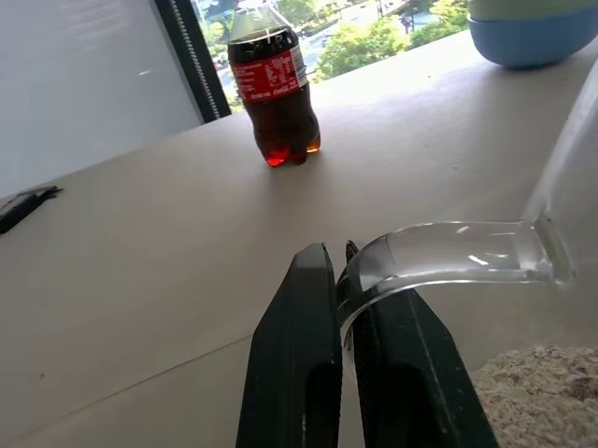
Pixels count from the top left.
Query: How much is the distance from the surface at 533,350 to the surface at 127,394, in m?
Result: 0.171 meters
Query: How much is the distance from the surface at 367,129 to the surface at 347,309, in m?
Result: 0.309 meters
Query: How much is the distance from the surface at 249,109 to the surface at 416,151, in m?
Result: 0.141 meters
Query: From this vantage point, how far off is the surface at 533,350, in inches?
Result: 5.0 inches
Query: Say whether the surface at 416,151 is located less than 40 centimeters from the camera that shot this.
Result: Yes
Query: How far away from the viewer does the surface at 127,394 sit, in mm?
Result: 169 millimeters
